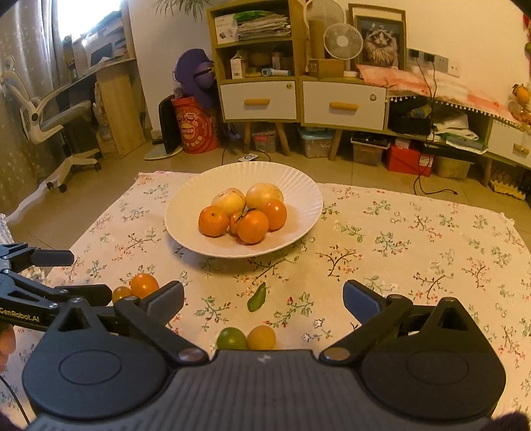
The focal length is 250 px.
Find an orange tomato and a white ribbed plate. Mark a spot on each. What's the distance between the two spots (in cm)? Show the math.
Orange tomato: at (212, 222), depth ≈ 29.1 cm
White ribbed plate: at (303, 198), depth ≈ 33.2 cm
Gap in the image plane ≈ 11.9 cm
Depth gap = 33.2 − 29.1 = 4.1 cm
Distance = √(gap in the image plane² + depth gap²) = √(11.9² + 4.1²) = 12.6 cm
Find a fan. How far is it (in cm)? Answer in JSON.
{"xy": [343, 41], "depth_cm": 82.8}
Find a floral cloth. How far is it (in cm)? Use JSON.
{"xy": [423, 249], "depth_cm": 27.2}
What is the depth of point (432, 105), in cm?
76.0
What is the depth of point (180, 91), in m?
1.189
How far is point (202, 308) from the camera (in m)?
0.250
